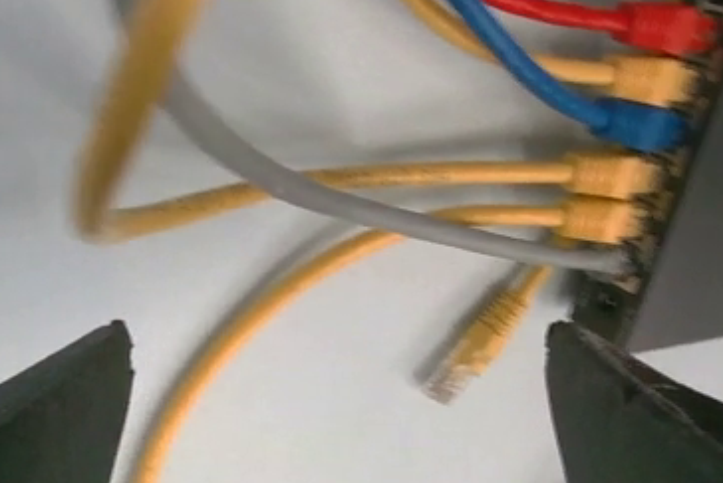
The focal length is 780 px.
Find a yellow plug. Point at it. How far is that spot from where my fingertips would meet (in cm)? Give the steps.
Where the fingertips would meet: pixel (332, 339), depth ≈ 14.9 cm
Yellow plug: pixel (646, 80), depth ≈ 20.8 cm
Forward = object depth - fingertip depth = 20.8 - 14.9 = 5.9 cm
Right of the fingertips ≈ 8.4 cm
Down from the fingertips ≈ -6.2 cm
Straight-line distance = √(forward² + right² + down²) = √(5.9² + 8.4² + (-6.2)²) = 12.0 cm
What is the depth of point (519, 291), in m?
0.25
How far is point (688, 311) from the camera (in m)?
0.25
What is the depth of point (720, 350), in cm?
33.5
